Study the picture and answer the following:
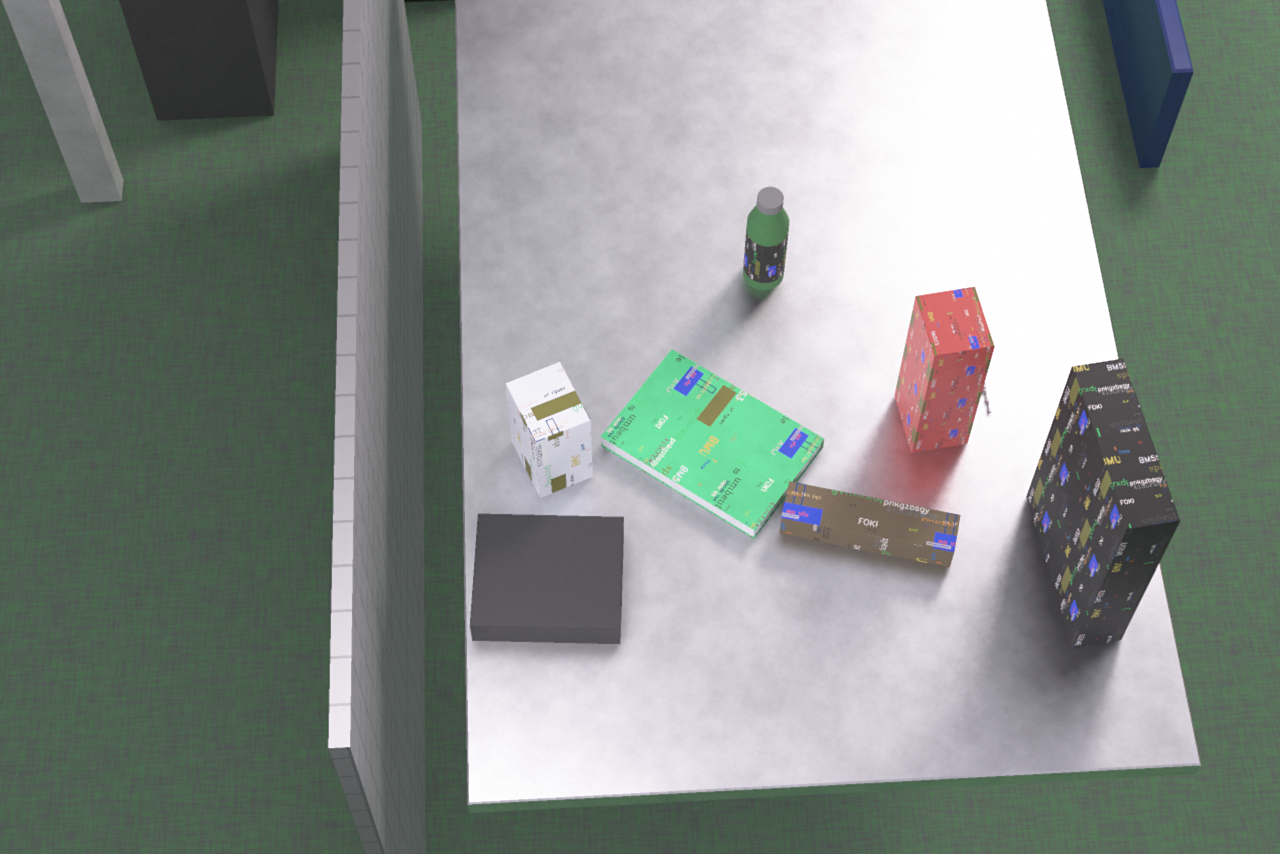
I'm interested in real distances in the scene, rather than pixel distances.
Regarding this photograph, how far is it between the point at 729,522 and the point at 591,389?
230mm

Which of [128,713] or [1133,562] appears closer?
[1133,562]

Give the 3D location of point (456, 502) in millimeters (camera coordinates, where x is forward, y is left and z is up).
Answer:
(2966, 264, -109)

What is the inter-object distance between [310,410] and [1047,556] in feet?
4.068

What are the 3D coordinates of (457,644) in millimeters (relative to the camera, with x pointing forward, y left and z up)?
(2855, 253, -301)

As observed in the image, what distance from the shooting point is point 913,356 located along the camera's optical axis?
2.227 metres

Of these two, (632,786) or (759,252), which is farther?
(759,252)

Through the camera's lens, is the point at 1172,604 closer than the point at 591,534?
No

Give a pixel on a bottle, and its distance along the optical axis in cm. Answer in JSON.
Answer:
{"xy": [766, 241], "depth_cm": 233.8}

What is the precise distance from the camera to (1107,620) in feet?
7.036

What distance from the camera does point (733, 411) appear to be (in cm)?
231.7

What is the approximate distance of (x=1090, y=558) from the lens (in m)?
2.084

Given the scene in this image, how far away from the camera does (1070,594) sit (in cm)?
217.3

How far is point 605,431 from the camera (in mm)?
2304

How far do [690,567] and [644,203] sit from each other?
0.490 metres

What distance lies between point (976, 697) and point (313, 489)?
1.172 meters

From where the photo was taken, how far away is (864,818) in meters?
2.731

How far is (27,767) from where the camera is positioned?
108.84 inches
